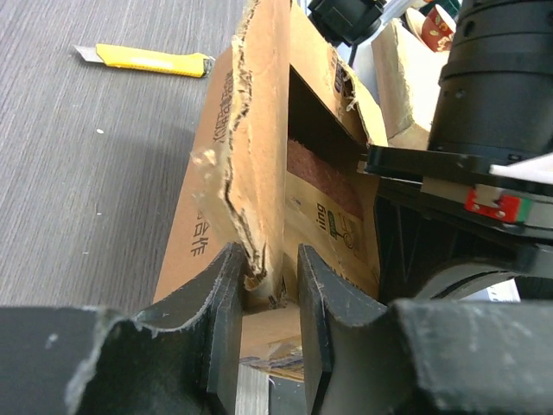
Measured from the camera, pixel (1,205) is 244 mm away.
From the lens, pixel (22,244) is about 242 mm away.
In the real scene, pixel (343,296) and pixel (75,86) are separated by 331 mm, point to point.
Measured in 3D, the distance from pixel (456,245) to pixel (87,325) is 145 mm.
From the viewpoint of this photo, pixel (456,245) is 142 mm away.
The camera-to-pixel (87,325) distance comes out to 33 mm.
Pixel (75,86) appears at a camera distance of 310 mm.
